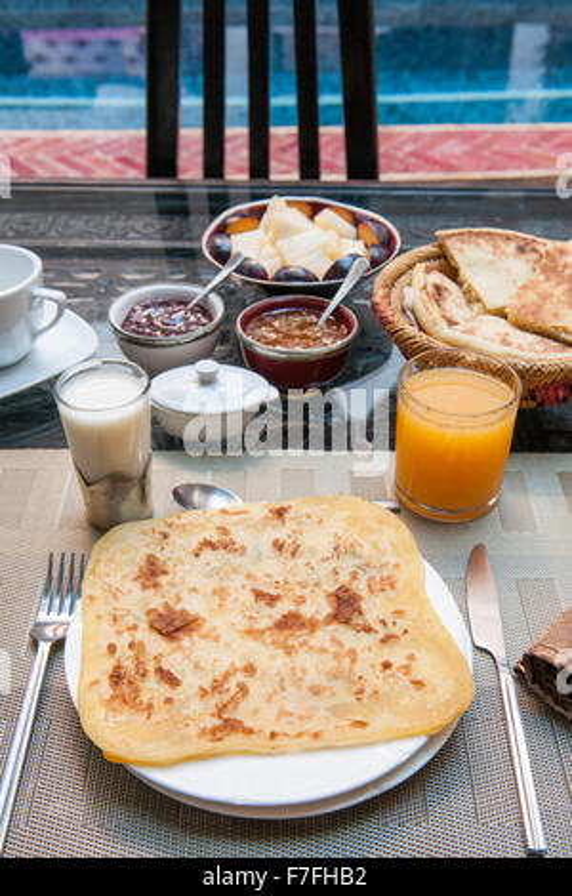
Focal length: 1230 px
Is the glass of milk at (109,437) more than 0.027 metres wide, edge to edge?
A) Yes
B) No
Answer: A) Yes
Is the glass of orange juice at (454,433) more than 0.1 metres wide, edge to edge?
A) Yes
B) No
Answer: B) No
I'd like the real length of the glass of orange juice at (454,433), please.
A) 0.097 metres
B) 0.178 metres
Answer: A) 0.097 metres
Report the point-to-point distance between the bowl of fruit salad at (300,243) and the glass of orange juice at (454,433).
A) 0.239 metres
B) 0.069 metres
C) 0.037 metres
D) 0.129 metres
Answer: A) 0.239 metres
